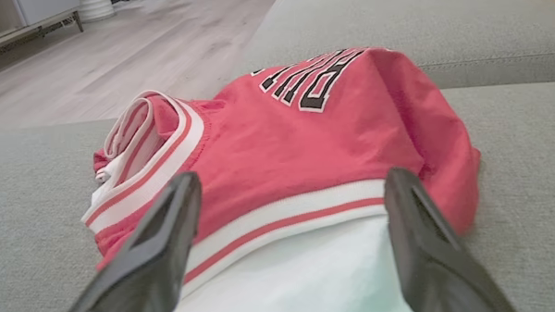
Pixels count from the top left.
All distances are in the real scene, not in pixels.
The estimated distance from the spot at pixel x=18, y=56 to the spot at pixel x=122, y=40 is 0.629 metres.
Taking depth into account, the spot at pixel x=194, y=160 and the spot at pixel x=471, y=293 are 0.206 metres apart.
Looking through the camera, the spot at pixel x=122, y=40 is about 2.633 metres away.
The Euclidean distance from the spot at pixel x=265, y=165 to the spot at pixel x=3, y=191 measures 0.264 metres.
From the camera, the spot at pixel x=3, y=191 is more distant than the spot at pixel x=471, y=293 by 0.302 metres.
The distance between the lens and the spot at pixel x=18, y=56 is 2.671 metres.
